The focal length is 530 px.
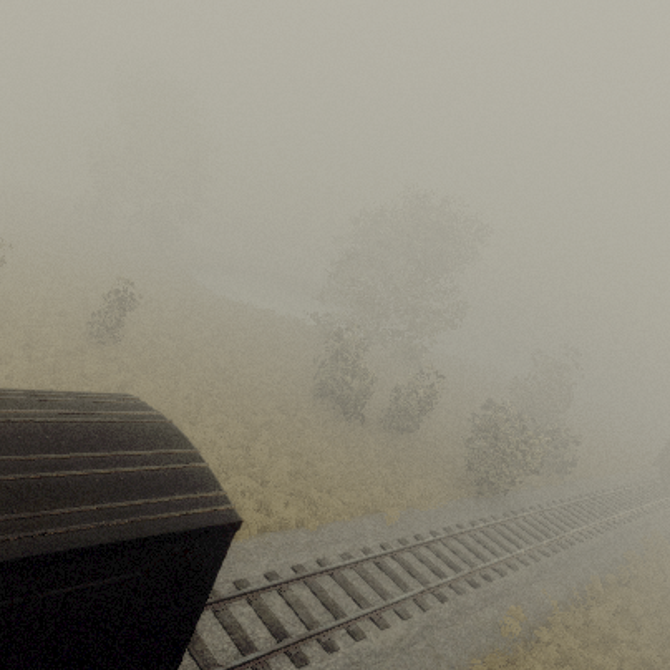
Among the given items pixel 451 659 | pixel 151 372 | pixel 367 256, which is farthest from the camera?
pixel 367 256

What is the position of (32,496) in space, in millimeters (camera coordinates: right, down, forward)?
(-3288, 1760, 5376)

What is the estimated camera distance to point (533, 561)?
854 inches

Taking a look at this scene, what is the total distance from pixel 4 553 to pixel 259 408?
20846 mm

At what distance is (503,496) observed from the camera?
27961 millimetres

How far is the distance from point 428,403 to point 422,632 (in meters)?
14.5

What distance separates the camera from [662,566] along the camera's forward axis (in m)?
28.2

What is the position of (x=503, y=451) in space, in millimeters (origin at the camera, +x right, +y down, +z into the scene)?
(7750, 5525, 26505)

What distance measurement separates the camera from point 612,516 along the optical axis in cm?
3090

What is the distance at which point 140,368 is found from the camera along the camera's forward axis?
24.2 m

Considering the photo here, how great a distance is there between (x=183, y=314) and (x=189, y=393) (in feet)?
44.4

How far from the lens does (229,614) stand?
11.8 metres

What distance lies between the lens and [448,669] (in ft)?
45.7

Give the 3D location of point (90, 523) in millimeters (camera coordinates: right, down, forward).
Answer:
(-2699, 2076, 5542)

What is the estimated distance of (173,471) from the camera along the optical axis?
276 inches

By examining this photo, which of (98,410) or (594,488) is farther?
(594,488)

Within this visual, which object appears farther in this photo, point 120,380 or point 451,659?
point 120,380

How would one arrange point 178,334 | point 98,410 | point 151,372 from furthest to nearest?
point 178,334 → point 151,372 → point 98,410

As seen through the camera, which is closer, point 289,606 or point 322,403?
point 289,606
